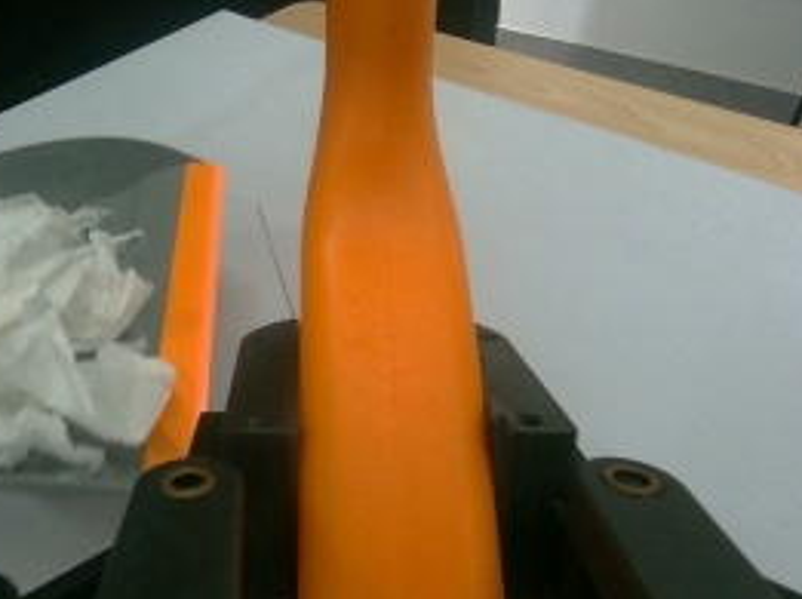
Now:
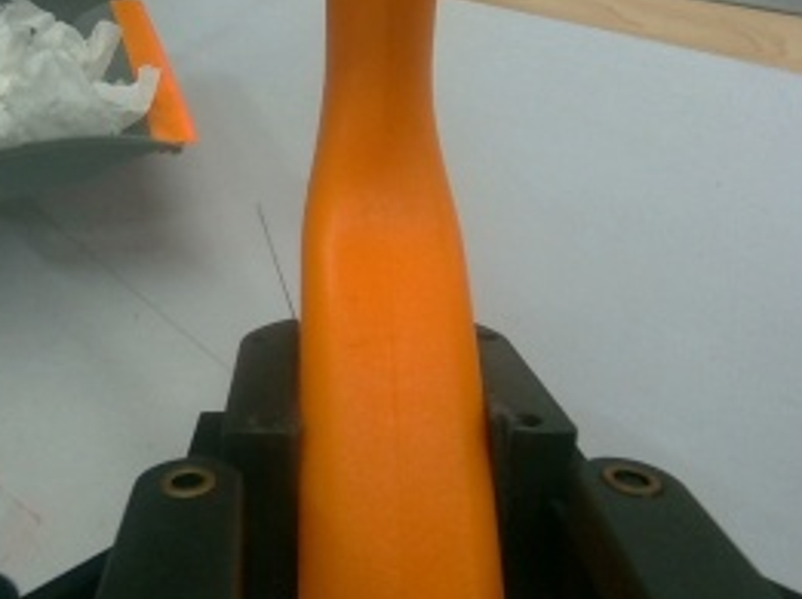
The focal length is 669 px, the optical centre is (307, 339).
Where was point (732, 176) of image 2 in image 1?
[778, 314]
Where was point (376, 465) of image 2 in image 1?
moved
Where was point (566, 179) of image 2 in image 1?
[609, 308]
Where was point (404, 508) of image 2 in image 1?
moved
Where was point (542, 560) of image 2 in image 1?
on the gripper
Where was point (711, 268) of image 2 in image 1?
[769, 422]
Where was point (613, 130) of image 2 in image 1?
[650, 254]
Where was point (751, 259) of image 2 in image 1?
out of view
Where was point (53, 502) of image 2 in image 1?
out of view
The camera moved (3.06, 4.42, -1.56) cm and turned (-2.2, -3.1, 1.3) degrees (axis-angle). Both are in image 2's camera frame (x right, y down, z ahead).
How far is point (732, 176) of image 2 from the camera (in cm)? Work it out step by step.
Same point in image 1: (778, 314)
Lens distortion: small
Without the rotation = (778, 314) rotated by (2.2, 3.1, -1.3) degrees = (835, 275)
Disparity in x = 835 - 732 = 103 px
Pixels from centre = 835 - 307 = 528 px
Depth = (focal length * move right - pixels from centre * move ahead) / disparity = (669 * 3.06 - 528 * (-1.56)) / 103 = (2047.14 - (-823.68)) / 103 = 2870.82 / 103 = 27.9 cm
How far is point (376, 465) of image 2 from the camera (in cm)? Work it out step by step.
Same point in image 1: it moved, so can't triangulate
Estimated depth: about 7.9 cm
